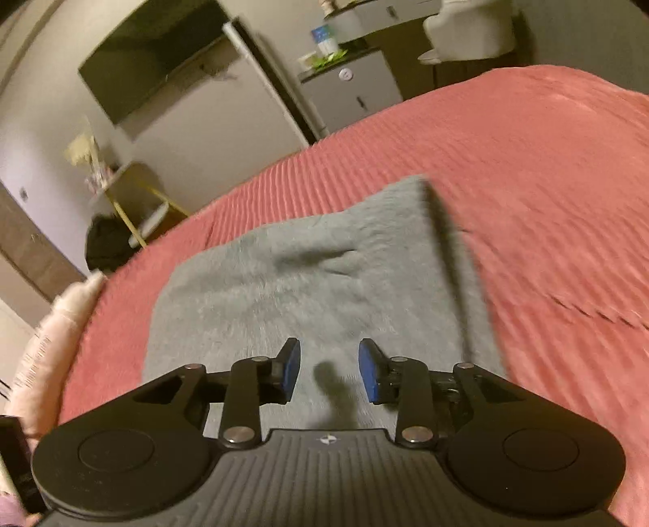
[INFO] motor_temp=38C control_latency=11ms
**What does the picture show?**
A black gripper is held over a folded grey cloth on a bed with a coral-coloured cover, with furniture and a wall-mounted screen in the background.

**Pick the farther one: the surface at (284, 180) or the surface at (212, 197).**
The surface at (212, 197).

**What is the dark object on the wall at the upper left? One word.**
Television.

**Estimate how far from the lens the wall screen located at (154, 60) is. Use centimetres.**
About 118.6 cm.

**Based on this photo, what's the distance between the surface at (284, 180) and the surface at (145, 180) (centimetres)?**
About 191.4 cm.

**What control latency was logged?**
The logged control latency was 11 ms.

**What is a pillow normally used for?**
It is used to support the head while resting or sleeping.

